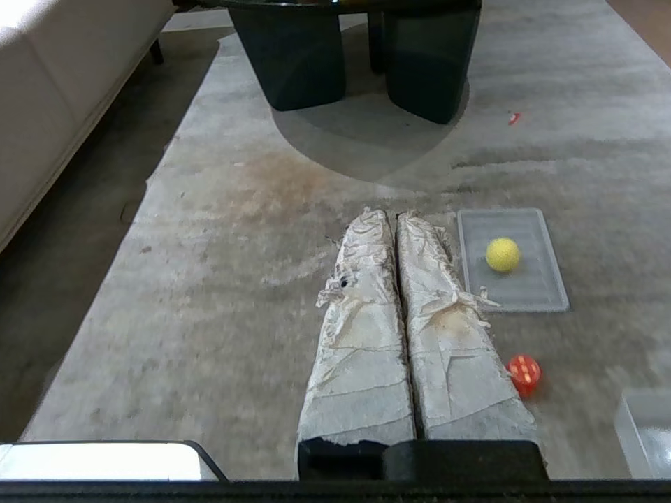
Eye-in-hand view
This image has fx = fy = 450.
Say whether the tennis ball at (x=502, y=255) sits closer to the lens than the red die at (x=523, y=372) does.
no
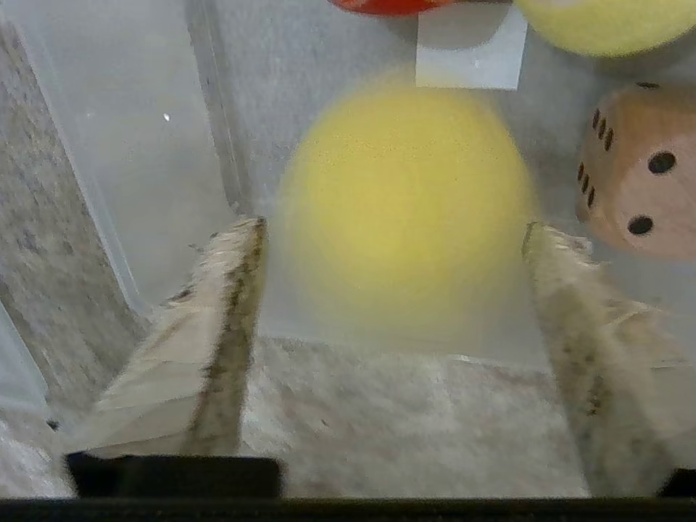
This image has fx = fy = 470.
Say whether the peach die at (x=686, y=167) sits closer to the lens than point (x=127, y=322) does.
yes
